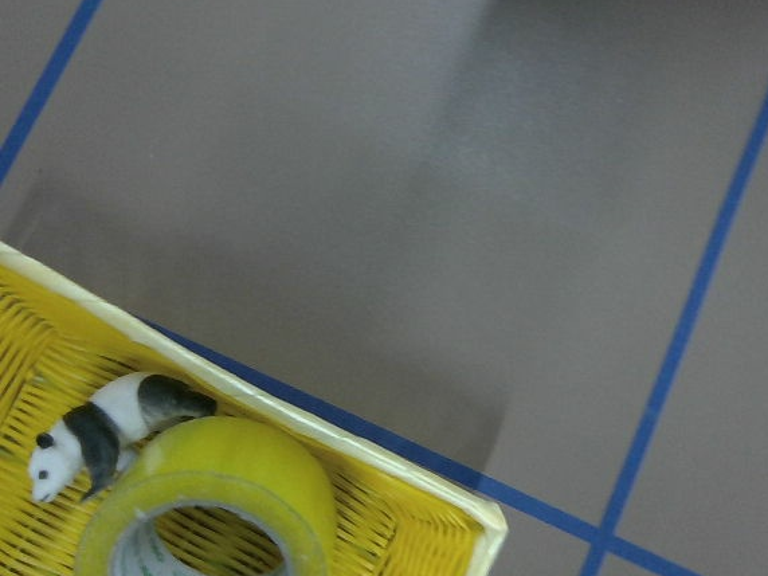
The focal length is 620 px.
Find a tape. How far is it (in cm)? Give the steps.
Location: (239, 466)
Endpoints: (100, 506), (333, 506)
Apparent span = 333 - 100 = 233 px
Actual span ≈ 10.3 cm
Distance from the camera = focal length × actual span / apparent span = 620 × 10.3 / 233 = 27.4 cm
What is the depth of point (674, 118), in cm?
39.2
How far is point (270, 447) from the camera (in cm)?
29.6
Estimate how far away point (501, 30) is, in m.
0.387
